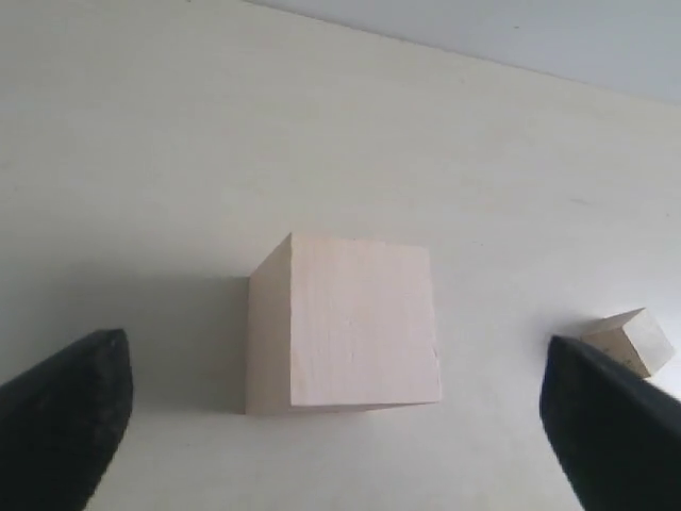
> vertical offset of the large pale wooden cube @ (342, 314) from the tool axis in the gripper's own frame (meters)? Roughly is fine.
down 0.05 m
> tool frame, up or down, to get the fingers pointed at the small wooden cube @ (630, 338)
down
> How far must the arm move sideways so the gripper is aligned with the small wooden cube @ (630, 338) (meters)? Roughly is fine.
right 0.21 m
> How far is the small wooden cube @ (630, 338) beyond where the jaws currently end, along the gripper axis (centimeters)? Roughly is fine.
approx. 23 cm
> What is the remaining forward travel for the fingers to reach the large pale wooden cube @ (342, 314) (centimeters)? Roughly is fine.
approx. 12 cm
